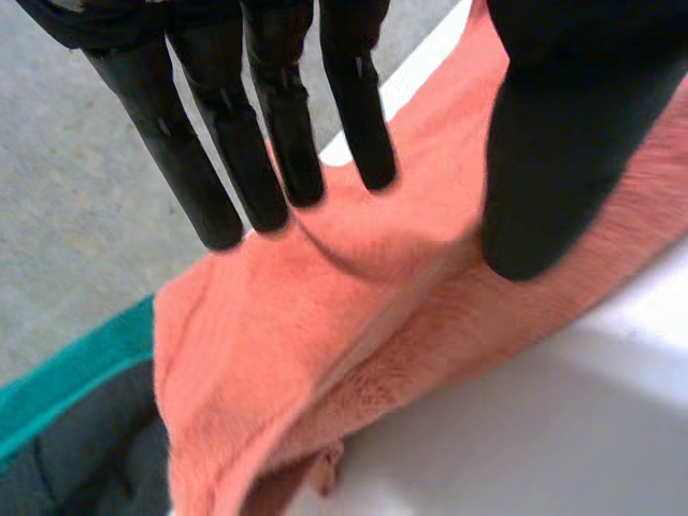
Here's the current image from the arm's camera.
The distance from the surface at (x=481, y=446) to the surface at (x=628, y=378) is 0.049 m.
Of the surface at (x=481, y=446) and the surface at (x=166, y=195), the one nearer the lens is the surface at (x=481, y=446).
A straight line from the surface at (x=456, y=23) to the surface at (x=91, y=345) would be 0.624 m long.
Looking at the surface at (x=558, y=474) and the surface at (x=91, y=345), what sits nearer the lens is the surface at (x=558, y=474).
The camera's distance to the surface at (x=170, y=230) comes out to 0.599 m.
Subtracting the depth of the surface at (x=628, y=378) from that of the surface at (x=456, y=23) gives 0.496 m.
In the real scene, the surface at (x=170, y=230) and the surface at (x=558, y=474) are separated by 0.582 m, point to point.
